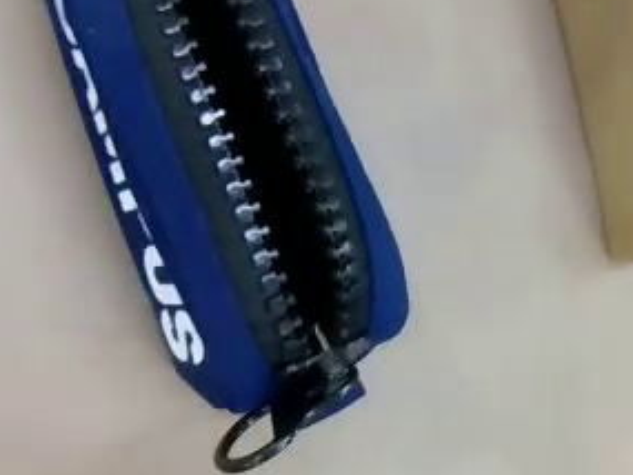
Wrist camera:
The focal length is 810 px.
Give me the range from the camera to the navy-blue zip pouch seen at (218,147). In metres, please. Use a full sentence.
The navy-blue zip pouch seen at (218,147) has a depth from the camera of 0.249 metres.
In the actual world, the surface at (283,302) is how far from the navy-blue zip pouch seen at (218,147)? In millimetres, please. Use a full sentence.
The navy-blue zip pouch seen at (218,147) lies at a distance from the surface at (283,302) of about 54 millimetres.
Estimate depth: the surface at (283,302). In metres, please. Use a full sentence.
The camera is separated from the surface at (283,302) by 0.260 metres.
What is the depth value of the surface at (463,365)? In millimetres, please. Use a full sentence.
In this image, the depth of the surface at (463,365) is roughly 391 millimetres.
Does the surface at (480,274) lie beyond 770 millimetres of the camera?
no
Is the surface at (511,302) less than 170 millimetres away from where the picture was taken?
no
